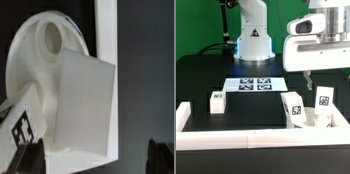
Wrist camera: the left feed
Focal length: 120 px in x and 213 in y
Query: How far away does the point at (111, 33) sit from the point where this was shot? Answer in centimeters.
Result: 13.3 centimeters.
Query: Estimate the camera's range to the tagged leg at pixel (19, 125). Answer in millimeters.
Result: 111 millimeters.
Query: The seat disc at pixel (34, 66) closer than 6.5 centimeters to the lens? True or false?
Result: False.
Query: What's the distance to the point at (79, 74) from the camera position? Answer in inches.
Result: 3.0 inches.
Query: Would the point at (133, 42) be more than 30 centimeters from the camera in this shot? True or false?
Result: False.
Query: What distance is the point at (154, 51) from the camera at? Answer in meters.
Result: 0.171 meters.
